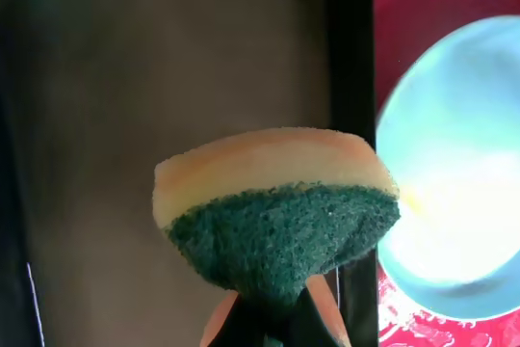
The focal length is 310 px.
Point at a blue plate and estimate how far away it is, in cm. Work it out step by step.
Position in the image: (479, 173)
Edge pixels: (480, 20), (480, 319)
Apparent span = 319 - 20 = 299 px
True span ≈ 20.5 cm
Depth = focal length × true span / apparent span = 310 × 20.5 / 299 = 21.3 cm
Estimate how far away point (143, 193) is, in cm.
17.8
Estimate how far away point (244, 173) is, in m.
0.064
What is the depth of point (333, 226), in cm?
7.2
